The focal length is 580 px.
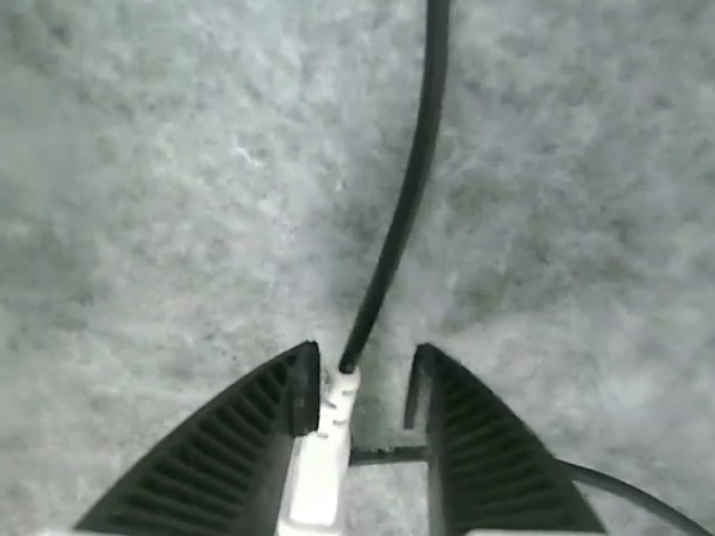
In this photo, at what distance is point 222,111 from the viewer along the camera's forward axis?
111mm

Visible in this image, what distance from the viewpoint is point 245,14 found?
0.103 m

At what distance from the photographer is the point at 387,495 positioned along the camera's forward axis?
15.4cm

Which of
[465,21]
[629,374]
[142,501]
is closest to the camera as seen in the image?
[142,501]

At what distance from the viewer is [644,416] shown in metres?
0.140

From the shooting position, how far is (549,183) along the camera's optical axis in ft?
0.376

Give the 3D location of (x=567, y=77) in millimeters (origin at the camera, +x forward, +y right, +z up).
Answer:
(106, 38, 35)

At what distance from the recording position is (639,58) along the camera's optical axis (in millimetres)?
104

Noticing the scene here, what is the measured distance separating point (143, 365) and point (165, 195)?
44 mm

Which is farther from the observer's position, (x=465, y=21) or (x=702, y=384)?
(x=702, y=384)

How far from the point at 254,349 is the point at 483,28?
83 mm

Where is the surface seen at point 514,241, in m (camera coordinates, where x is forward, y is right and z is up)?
(0.121, 0.033, 0.006)

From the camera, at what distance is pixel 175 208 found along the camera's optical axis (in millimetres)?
120

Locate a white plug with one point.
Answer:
(314, 478)

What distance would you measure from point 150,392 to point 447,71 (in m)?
0.100

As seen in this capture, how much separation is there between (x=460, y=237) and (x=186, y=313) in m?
0.063

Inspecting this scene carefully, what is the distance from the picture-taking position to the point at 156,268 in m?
0.126

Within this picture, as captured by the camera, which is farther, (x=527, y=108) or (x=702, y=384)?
(x=702, y=384)
